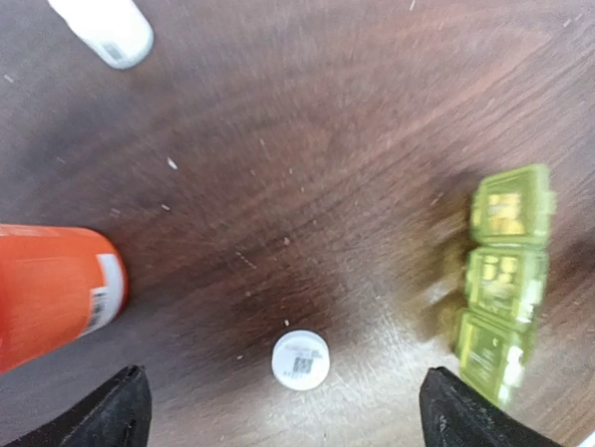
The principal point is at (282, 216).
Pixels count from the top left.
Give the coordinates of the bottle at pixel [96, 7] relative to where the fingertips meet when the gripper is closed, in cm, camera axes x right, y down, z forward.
(-8.4, -14.6, 2.2)
